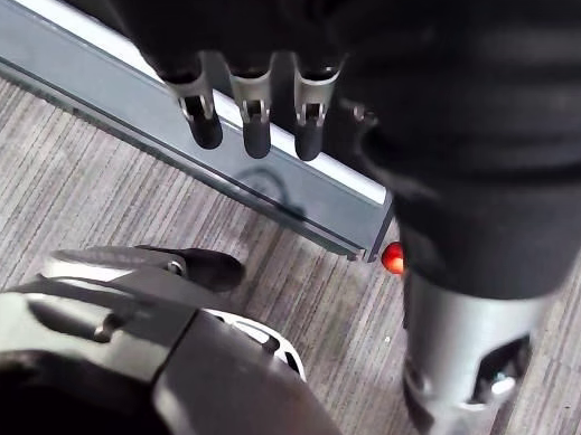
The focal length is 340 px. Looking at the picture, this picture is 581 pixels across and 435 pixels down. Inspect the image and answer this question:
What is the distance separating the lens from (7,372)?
10.5cm

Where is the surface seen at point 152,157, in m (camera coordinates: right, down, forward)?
(-0.228, -0.100, 0.571)

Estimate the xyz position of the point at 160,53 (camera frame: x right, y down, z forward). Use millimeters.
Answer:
(-34, -44, 93)

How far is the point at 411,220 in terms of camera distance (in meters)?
0.07

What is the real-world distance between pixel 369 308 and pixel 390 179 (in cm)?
58.1

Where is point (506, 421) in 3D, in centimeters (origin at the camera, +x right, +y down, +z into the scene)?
(42.6, 40.1, 64.7)

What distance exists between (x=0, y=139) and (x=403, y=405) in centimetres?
80.9

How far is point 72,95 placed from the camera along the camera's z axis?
16.54 inches

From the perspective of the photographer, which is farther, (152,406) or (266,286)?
(266,286)

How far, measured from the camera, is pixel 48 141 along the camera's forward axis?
55.0 cm

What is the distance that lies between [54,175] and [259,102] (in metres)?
0.52

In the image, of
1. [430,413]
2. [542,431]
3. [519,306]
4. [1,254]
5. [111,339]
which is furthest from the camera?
[542,431]

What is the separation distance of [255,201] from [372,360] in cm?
37.1

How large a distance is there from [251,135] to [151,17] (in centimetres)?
11.3

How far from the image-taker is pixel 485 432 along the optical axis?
0.64 m

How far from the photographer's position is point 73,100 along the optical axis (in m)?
0.42

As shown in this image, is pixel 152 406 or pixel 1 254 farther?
pixel 1 254

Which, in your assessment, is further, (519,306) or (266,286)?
(266,286)

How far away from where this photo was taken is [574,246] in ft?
0.21

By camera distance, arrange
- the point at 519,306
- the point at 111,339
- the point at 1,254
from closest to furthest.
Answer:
the point at 519,306 → the point at 111,339 → the point at 1,254

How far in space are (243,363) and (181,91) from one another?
0.357 ft

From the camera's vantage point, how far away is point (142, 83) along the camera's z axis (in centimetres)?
43.1

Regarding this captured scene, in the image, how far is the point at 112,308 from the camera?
0.13 meters
